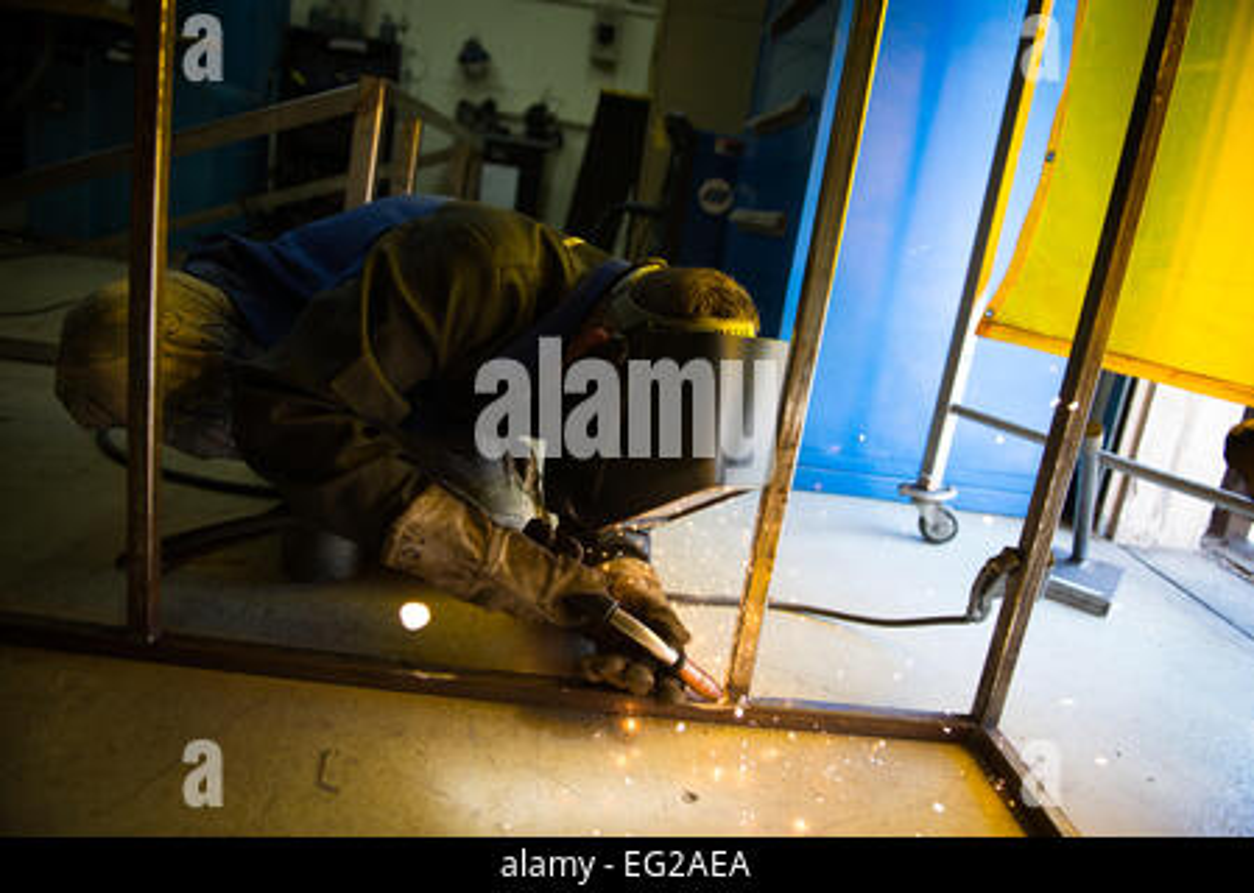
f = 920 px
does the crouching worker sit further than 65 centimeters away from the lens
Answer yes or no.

Yes

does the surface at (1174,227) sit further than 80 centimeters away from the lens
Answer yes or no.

Yes

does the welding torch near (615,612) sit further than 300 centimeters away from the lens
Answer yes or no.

No

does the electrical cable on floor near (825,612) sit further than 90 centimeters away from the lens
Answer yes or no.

Yes

